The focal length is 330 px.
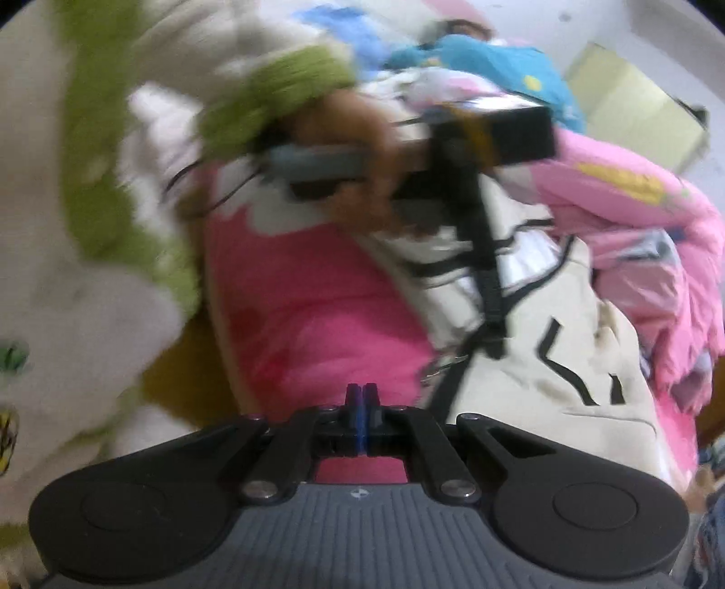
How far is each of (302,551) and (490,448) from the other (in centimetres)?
4.7

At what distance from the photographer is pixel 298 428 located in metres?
0.082

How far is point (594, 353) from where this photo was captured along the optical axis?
34.6 centimetres

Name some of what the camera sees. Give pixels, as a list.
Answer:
- bed [316,290]

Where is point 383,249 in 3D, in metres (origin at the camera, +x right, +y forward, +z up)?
(0.016, 0.240, 0.044)

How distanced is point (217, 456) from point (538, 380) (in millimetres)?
235

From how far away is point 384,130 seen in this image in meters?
0.164

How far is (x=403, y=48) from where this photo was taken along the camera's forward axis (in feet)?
2.778

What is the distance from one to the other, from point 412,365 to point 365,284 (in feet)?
0.208

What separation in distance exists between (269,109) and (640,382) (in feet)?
1.421

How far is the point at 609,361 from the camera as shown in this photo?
332mm

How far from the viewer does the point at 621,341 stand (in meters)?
0.370

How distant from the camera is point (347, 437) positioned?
8.8 centimetres

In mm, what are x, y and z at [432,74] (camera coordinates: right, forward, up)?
(187, 718, 621)

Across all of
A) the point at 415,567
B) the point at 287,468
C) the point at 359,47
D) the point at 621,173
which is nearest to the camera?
the point at 415,567

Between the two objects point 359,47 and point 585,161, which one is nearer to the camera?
point 585,161

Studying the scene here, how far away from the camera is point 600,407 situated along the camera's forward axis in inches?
8.29

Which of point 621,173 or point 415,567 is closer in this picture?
point 415,567
